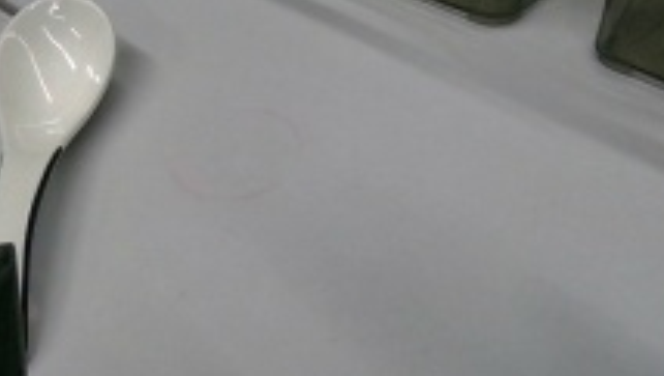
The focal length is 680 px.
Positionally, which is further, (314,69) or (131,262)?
(314,69)

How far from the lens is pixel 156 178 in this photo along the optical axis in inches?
7.67

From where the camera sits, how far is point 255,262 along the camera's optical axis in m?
0.17

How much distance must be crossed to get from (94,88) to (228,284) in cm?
8.7

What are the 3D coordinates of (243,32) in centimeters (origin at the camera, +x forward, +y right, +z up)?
(24.4, -3.2, 5.6)

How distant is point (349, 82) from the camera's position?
0.715 feet

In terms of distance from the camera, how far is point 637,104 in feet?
0.65

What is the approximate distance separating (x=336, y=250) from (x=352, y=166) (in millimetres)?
30

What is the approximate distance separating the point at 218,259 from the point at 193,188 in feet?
0.09

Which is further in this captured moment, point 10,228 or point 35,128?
point 35,128

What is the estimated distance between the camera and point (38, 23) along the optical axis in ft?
0.73

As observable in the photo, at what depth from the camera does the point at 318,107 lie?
0.21 m

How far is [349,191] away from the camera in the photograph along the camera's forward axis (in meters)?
0.18

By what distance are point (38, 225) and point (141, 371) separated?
0.202ft

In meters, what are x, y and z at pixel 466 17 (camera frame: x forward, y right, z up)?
(0.236, 0.045, 0.058)

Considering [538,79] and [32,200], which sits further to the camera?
[538,79]

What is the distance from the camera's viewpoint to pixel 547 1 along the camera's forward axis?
23.8 centimetres

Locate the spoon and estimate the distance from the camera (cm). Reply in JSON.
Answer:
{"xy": [41, 91], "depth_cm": 21.4}
